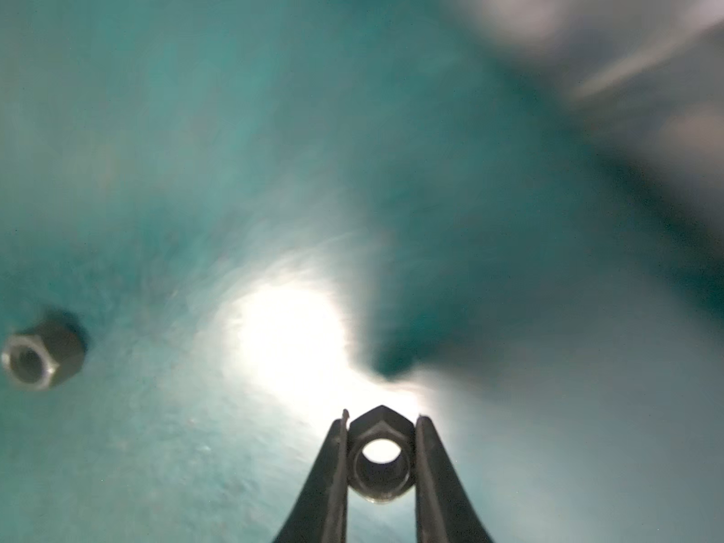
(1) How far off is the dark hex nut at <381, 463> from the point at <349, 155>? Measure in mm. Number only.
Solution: 94
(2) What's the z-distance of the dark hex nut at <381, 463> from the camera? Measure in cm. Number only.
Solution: 9.6
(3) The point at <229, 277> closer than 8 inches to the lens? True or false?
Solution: true
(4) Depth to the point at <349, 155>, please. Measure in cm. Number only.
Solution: 10.5
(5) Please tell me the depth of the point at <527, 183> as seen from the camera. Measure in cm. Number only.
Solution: 10.0
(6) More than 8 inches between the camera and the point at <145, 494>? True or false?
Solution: false
